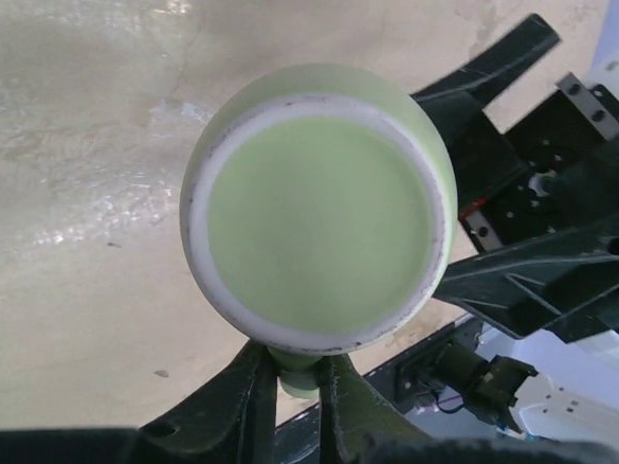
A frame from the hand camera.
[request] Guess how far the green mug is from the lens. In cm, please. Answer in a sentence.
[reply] I'd estimate 9.4 centimetres.
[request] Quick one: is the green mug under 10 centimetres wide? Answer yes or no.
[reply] yes
